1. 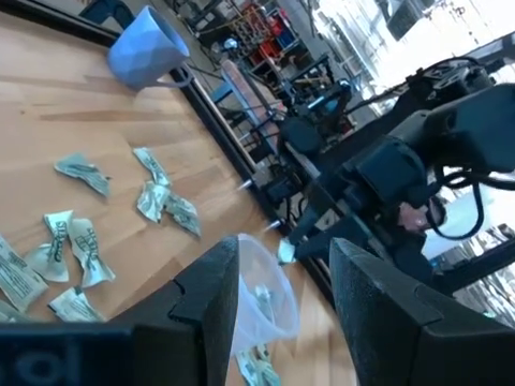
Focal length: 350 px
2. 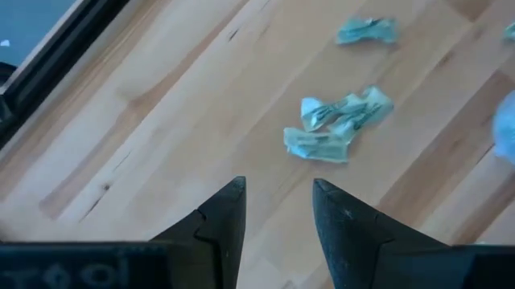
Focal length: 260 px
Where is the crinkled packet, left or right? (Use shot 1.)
left

